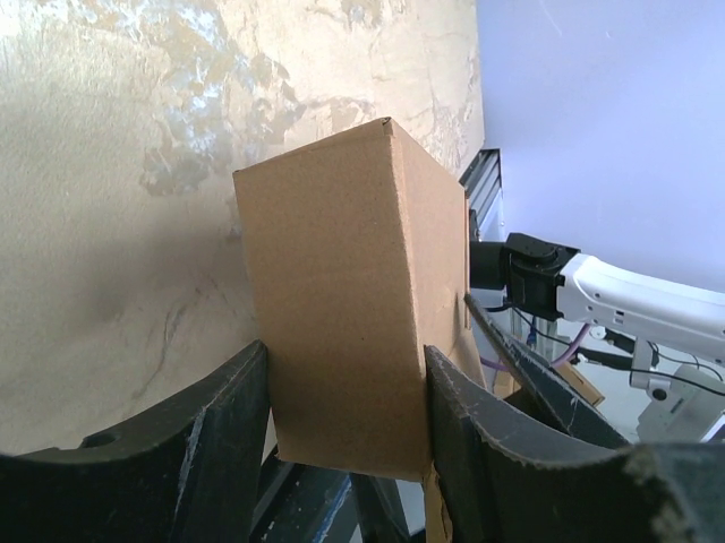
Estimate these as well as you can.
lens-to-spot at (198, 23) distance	211 mm.
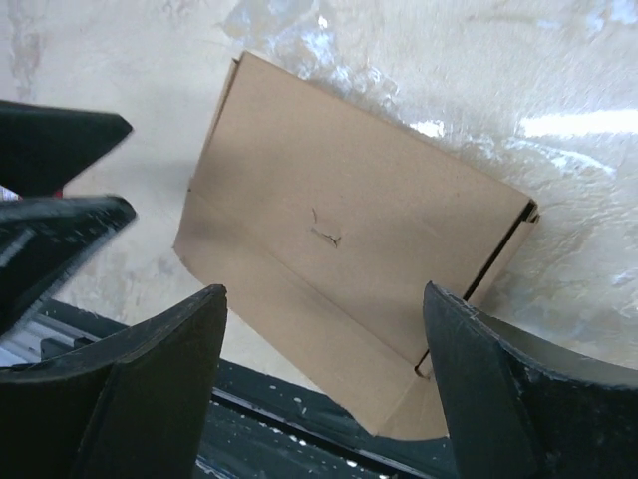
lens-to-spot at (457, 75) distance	210 mm.
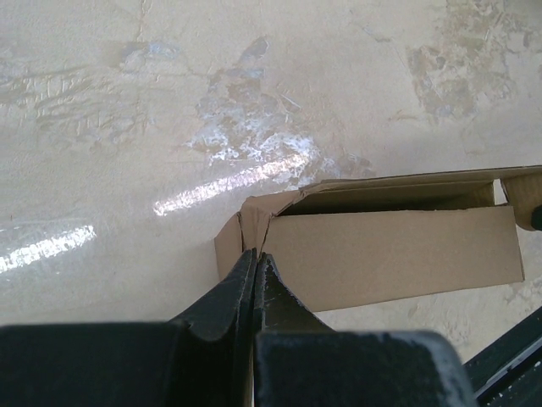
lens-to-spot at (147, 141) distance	240 mm.
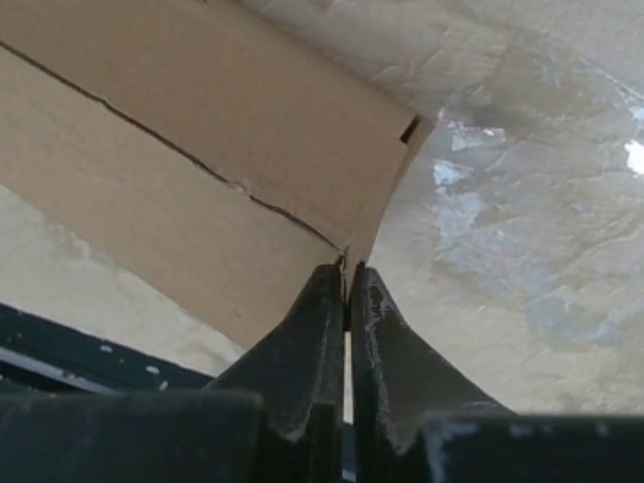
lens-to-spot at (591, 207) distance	235 mm.
